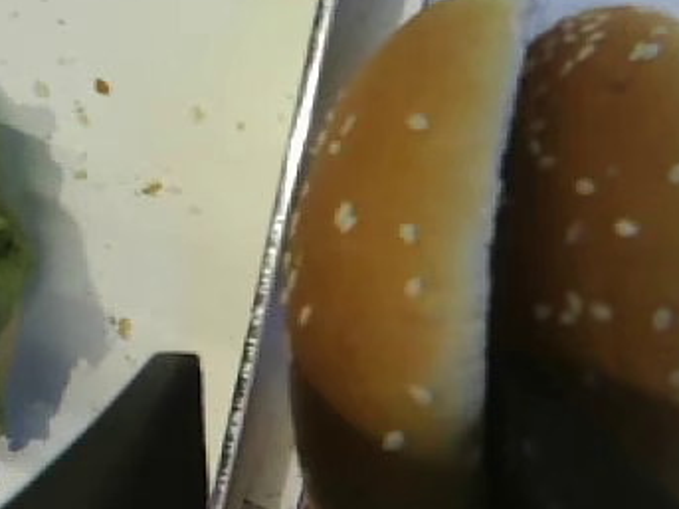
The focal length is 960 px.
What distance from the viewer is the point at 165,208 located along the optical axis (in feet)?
0.750

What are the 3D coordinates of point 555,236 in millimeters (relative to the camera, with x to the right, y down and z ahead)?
(26, -2, 118)

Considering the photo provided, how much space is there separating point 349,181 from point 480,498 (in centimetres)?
3.9

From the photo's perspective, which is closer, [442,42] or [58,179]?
[442,42]

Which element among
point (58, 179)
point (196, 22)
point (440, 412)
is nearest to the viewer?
point (440, 412)

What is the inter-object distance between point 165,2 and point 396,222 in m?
0.121

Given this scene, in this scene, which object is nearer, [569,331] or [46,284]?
[569,331]

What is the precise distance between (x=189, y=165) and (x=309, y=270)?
111mm

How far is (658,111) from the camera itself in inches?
4.42

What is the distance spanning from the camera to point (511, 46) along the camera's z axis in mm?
120

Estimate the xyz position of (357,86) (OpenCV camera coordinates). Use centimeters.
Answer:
(0.2, -2.2, 12.5)

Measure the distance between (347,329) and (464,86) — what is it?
32 millimetres

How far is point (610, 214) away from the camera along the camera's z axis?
113 mm

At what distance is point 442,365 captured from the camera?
0.106 meters

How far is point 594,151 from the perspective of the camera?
0.115 meters

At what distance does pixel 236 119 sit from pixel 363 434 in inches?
4.55

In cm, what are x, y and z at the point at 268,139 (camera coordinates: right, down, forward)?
(-1.6, -2.5, 21.2)

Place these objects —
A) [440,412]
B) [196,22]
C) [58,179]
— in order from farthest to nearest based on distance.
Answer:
[58,179] > [196,22] > [440,412]

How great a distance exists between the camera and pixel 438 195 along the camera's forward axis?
10.8cm

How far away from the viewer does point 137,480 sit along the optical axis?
0.090 metres

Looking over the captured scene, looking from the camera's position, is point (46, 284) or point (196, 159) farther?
point (46, 284)

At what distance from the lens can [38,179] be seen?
23.9 centimetres

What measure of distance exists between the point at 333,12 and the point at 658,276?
107 mm
